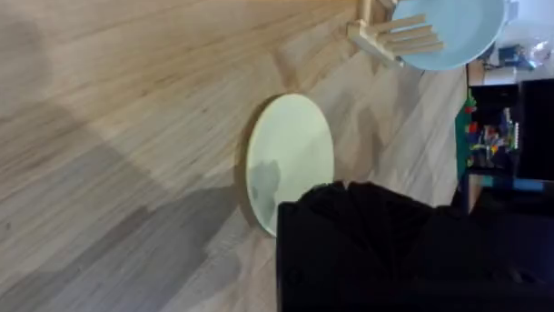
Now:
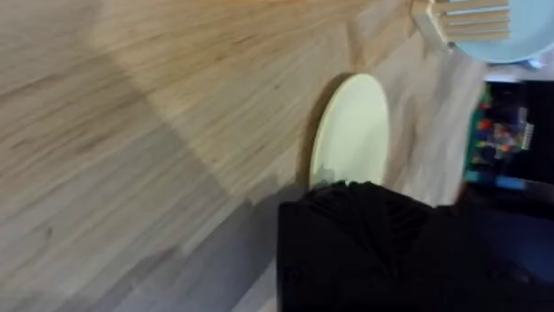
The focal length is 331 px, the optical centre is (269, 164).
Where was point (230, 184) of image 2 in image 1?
[166, 189]
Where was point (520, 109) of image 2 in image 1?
[506, 109]
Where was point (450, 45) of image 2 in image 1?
[398, 59]
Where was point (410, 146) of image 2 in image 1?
[373, 153]
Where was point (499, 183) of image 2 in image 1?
[515, 185]
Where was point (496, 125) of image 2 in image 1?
[486, 127]
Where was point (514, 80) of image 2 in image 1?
[514, 82]
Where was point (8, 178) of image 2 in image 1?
out of view
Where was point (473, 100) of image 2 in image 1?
[456, 105]
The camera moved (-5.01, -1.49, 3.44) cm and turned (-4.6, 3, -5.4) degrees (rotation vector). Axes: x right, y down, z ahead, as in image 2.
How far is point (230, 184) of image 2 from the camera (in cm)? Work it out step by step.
Same point in image 1: (166, 189)
Lens distortion: small
Corrected for the turn = (166, 189) rotated by (4.6, -3, 5.4) degrees = (146, 152)
Shift in x = 146 - 230 = -84 px
Pixels from centre = 146 - 269 = -123 px
Depth = (focal length * move right - pixels from centre * move ahead) / shift = (331 * (-5.01) - (-123) * 3.44) / (-84) = (-1658.31 - (-423.12)) / (-84) = -1235.19 / (-84) = 14.7 cm
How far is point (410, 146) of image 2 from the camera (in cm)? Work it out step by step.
Same point in image 1: (373, 153)
Lens distortion: small
Corrected for the turn = (373, 153) rotated by (4.6, -3, 5.4) degrees = (357, 136)
Shift in x = 357 - 410 = -53 px
Pixels from centre = 357 - 269 = 88 px
Depth = (focal length * move right - pixels from centre * move ahead) / shift = (331 * (-5.01) - 88 * 3.44) / (-53) = (-1658.31 - 302.72) / (-53) = -1961.03 / (-53) = 37.0 cm
